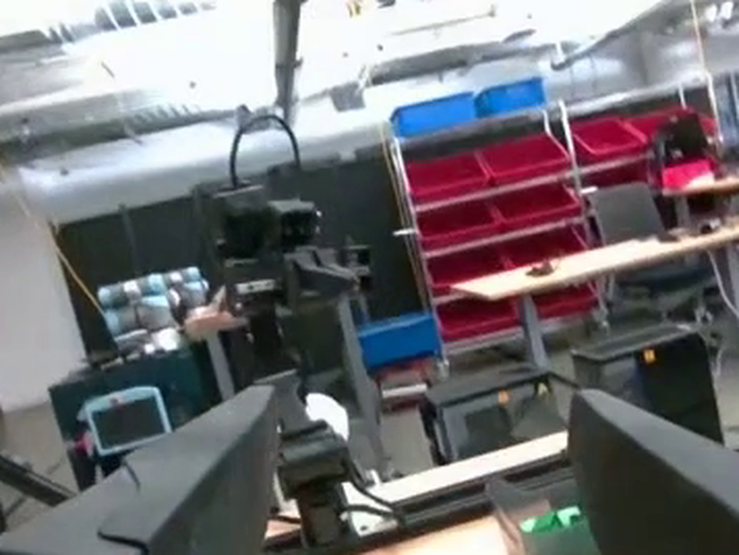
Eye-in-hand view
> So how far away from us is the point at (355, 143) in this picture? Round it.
5.1 m
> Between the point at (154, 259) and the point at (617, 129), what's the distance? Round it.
3.5 m
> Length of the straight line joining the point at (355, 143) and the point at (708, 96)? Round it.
2.7 m
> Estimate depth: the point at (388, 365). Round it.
4.3 m
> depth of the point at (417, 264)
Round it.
4.8 m
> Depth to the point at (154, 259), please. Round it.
4.9 m
